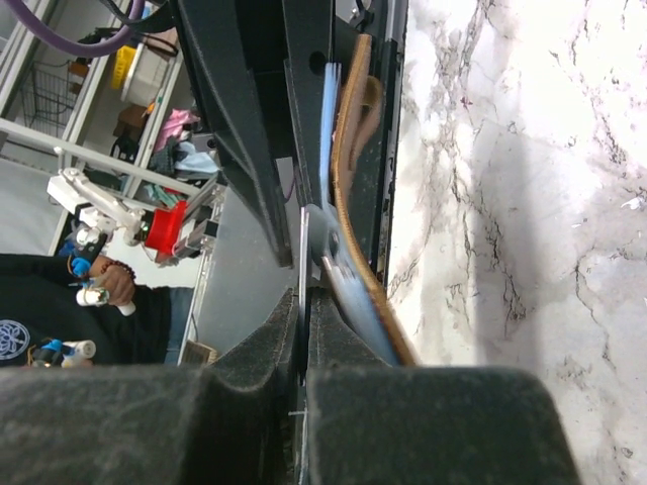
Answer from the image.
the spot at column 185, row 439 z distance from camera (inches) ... 1.6
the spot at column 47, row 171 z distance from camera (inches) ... 84.1
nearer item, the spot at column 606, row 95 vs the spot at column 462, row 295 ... spot at column 606, row 95
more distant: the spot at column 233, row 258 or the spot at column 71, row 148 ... spot at column 71, row 148
